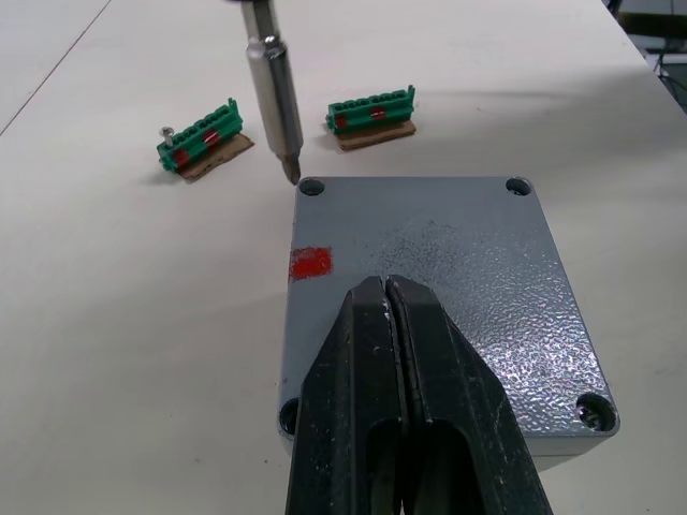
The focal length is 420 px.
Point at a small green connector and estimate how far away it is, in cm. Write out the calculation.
Location: (388, 107)
Edge pixels: (326, 122), (412, 102)
Size in pixels = sqrt((412 - 326)^2 + (122 - 102)^2) = 88 px
True size: about 4.7 cm
Depth = focal length * true size / size in pixels = 420 * 4.7 / 88 = 22.4 cm
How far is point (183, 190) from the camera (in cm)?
19.9
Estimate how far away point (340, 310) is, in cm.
9.4
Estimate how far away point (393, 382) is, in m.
0.064
